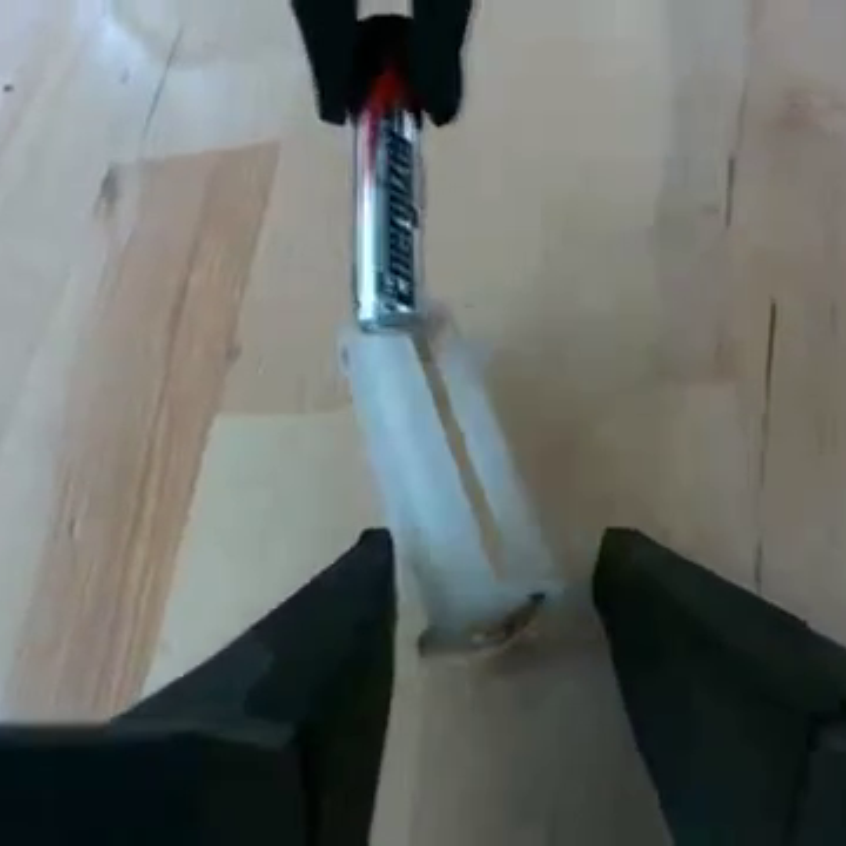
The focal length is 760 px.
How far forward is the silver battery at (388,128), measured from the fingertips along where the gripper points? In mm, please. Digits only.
14
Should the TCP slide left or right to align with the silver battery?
left
